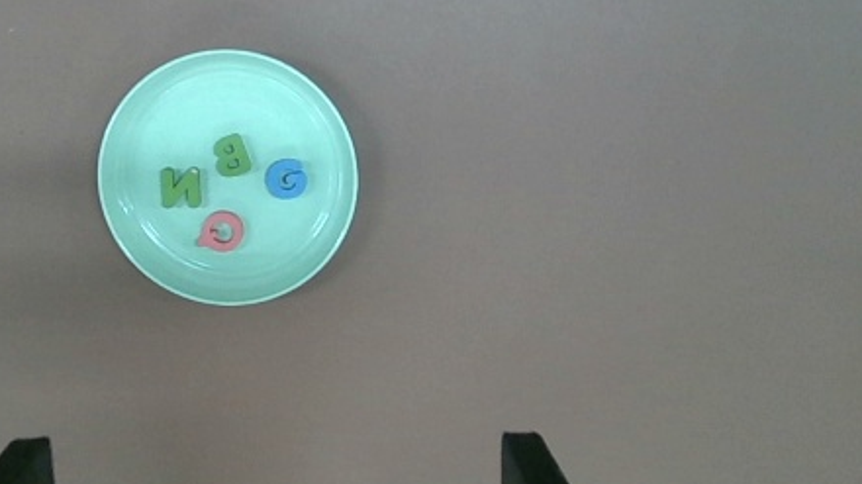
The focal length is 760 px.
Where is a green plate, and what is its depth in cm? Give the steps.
Location: (226, 159)
Endpoints: (98, 177), (357, 177)
Size in the image = 357 - 98 = 259 px
Real size ~ 19.7 cm
Distance = focal length * real size / size in the image = 760 * 19.7 / 259 = 57.8 cm
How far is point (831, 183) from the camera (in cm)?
60.1
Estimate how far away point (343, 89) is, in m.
0.592
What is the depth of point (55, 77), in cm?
59.1
